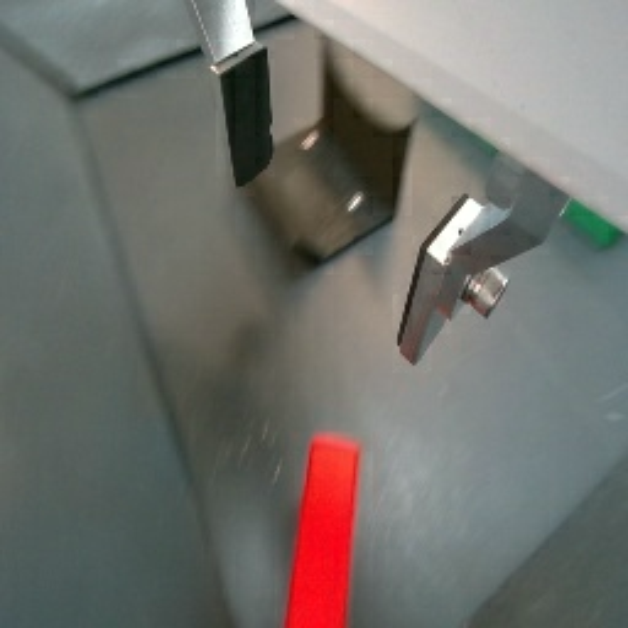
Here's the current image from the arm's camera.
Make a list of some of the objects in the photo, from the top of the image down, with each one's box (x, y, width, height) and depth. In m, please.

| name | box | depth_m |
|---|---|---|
| green plastic object | [562, 199, 61, 49] | 0.330 |
| red plastic handle | [285, 434, 76, 194] | 0.159 |

